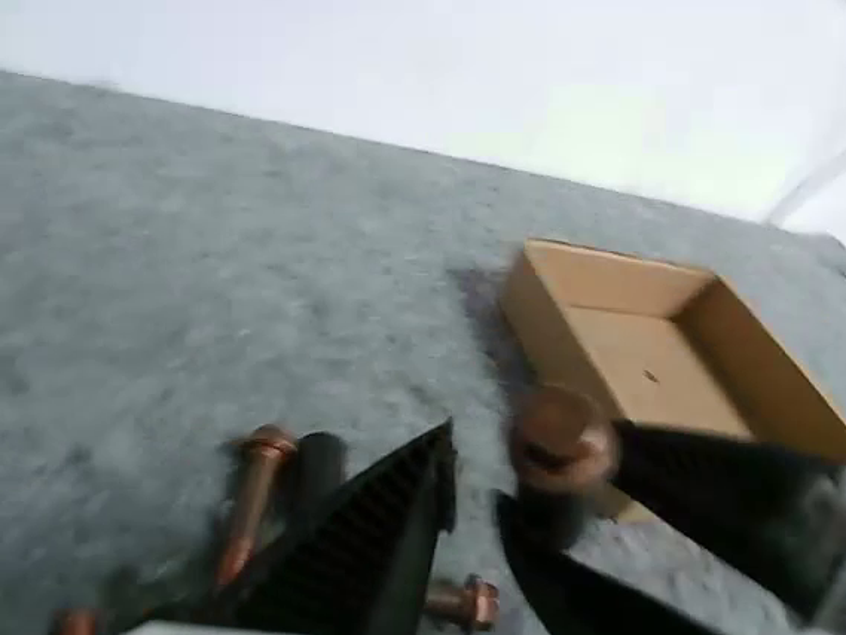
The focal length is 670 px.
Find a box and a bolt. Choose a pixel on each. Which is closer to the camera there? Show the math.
Box: at (651, 338), depth ≈ 41.3 cm
Bolt: at (269, 446), depth ≈ 23.4 cm
Comparison: 23.4 < 41.3
Answer: bolt
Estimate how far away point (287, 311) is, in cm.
30.4
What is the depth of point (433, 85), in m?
0.457
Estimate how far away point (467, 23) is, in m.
0.436
